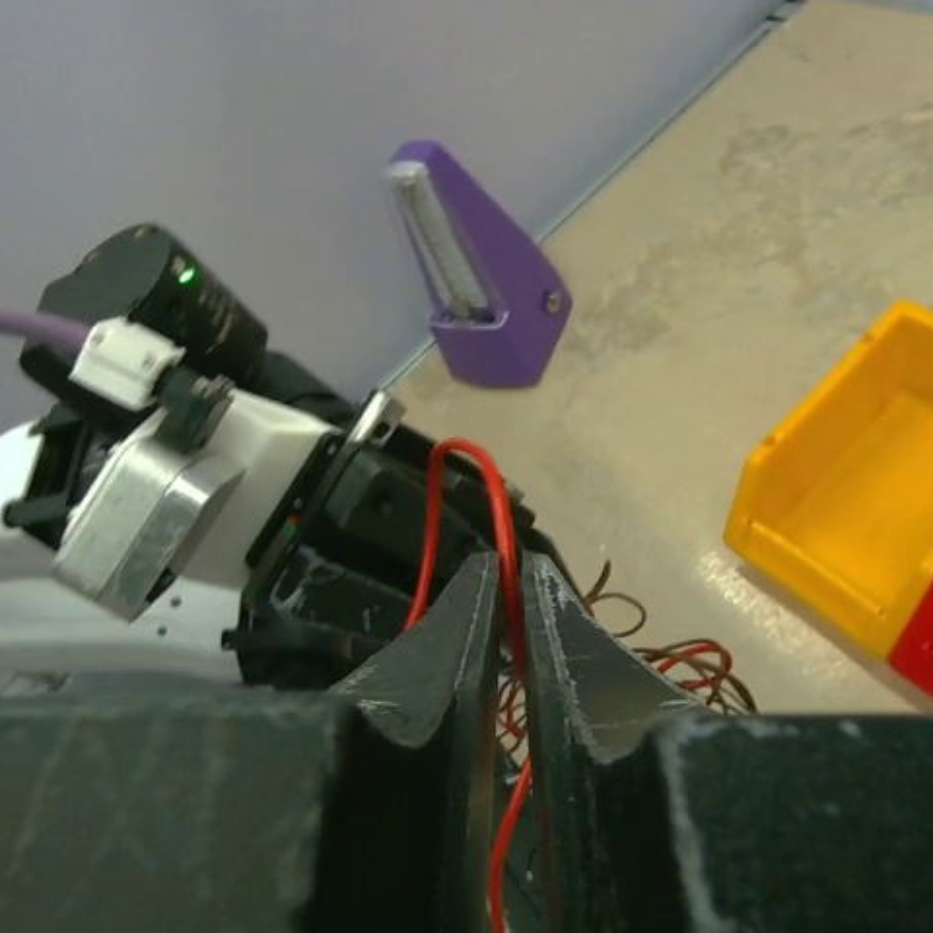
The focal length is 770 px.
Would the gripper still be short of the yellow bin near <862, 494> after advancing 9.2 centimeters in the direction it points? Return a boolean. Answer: True
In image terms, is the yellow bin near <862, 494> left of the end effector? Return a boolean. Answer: False
